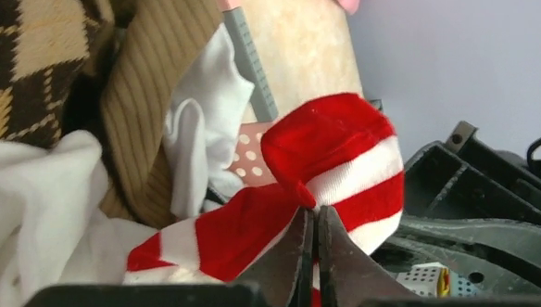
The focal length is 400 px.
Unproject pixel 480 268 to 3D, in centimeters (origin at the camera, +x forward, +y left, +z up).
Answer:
(19.3, -10.8, -5.9)

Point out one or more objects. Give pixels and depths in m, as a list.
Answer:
- brown argyle sock (1,50): 0.138 m
- tan ribbed sock (139,78): 0.209 m

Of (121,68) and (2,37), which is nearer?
(2,37)

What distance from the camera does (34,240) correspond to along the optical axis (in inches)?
5.09

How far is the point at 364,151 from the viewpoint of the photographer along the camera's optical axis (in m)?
0.15

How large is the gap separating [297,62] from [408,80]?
285 mm

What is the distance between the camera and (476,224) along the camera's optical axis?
0.18 m

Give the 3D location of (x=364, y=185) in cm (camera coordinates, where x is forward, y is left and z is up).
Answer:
(15.0, -3.6, -1.2)

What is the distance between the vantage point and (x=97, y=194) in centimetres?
17.6

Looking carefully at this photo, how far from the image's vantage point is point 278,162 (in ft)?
0.47

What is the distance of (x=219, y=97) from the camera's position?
267mm

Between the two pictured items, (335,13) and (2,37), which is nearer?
(2,37)

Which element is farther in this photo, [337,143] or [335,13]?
[335,13]

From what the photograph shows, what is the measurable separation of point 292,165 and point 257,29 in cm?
31.0

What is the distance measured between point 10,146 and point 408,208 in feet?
0.53

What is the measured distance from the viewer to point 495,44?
0.59 meters

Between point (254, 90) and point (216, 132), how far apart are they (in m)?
0.04

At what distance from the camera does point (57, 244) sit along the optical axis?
0.14 m
